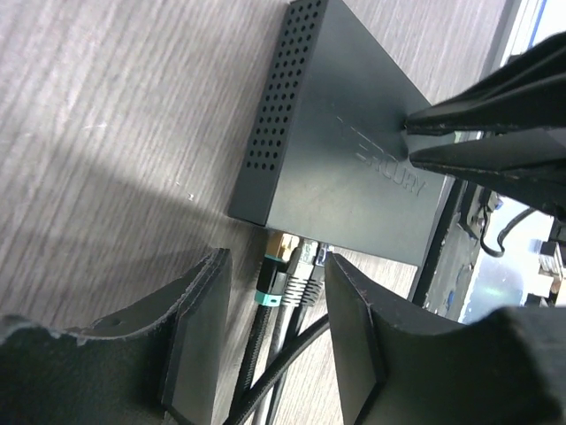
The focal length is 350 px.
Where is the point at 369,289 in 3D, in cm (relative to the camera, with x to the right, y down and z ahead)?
(2.4, 2.1, 9.7)

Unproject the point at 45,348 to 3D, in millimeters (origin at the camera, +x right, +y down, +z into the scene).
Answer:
(-27, 15, 38)

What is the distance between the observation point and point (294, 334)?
0.172 meters

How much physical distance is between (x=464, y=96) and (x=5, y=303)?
20.9cm

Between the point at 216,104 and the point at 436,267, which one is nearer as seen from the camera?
the point at 216,104

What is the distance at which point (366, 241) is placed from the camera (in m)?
0.188

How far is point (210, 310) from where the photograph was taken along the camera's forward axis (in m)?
0.107

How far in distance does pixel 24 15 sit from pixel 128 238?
0.071m

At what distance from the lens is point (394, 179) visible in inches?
7.82

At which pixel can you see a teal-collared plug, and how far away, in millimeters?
[270,285], 154 millimeters

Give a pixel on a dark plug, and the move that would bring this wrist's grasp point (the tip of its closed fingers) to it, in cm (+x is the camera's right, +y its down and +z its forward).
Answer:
(315, 282), offset (1.9, 1.7, 2.8)

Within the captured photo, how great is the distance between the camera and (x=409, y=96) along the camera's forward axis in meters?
0.194

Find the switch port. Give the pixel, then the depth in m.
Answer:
(287, 237), 0.156 m

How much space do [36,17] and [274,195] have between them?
89mm

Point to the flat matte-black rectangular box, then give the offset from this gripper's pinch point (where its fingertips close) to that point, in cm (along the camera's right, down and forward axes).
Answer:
(354, 133), offset (3.7, -5.6, 1.4)

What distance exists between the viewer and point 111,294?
0.123m

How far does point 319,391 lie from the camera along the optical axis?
0.758 ft

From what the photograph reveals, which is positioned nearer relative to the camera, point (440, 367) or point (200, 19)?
point (440, 367)

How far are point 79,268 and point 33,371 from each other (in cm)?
8.8

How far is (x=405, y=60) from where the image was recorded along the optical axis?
0.231m

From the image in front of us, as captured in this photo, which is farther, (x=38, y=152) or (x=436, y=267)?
(x=436, y=267)
